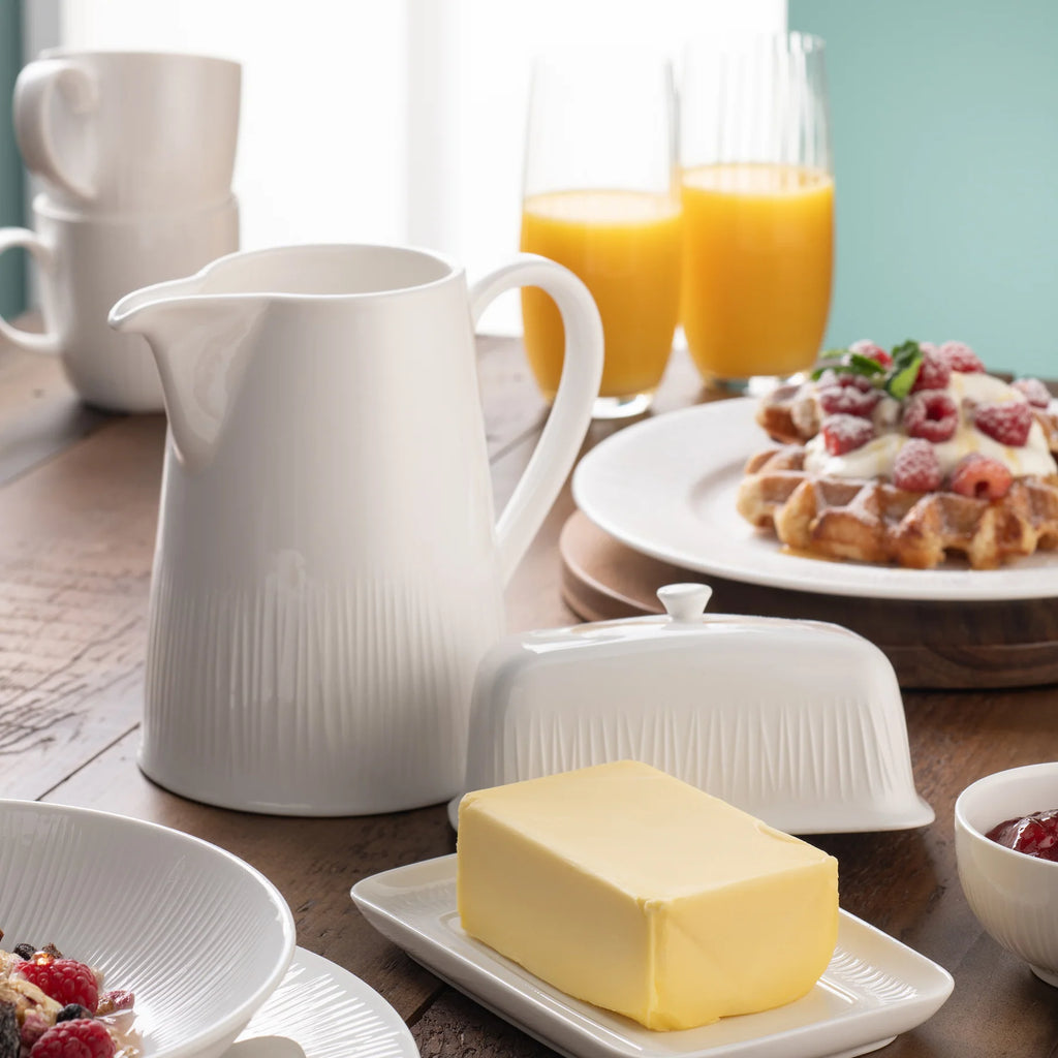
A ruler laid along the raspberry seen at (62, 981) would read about 0.9 inches.
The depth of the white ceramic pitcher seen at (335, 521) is 32.9 inches.
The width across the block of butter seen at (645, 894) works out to 2.7 inches.
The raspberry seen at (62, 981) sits 27.0 inches from the camera.
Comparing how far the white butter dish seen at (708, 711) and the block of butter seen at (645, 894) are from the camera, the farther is the white butter dish.
